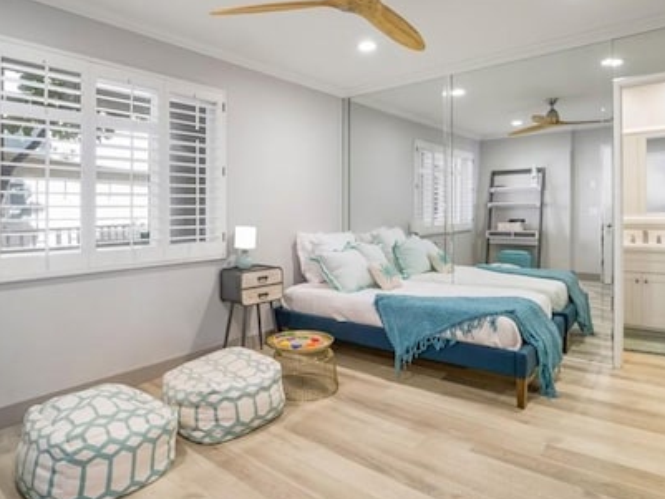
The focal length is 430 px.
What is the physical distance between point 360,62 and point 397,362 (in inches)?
110

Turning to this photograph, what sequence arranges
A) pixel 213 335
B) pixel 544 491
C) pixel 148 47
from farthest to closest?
1. pixel 213 335
2. pixel 148 47
3. pixel 544 491

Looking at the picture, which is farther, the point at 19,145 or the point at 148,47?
the point at 148,47

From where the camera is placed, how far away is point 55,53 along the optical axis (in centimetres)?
263

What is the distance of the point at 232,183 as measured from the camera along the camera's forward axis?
3863 mm

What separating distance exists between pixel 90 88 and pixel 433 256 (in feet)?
11.3

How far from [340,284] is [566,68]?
2.72 meters

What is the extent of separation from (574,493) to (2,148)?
3.52 m

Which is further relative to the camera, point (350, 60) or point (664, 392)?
point (350, 60)

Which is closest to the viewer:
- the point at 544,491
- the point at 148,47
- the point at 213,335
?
the point at 544,491

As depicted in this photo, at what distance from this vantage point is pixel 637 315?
4692 millimetres

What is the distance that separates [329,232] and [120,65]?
273 centimetres

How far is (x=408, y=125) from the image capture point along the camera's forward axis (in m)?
4.73

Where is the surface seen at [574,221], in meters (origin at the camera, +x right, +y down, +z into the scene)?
(2.15, -0.28, 4.05)

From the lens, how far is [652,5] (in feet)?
10.1

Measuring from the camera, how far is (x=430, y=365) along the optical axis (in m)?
3.80

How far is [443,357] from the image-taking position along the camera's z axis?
330 centimetres

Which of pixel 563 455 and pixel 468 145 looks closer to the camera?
pixel 563 455

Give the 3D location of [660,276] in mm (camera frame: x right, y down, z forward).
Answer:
(3204, 229, 4561)

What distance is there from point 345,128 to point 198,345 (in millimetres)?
3059

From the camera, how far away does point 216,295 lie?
3783 mm

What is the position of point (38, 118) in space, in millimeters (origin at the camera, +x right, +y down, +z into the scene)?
(-1875, -838, 2566)

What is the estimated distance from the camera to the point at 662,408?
308 cm
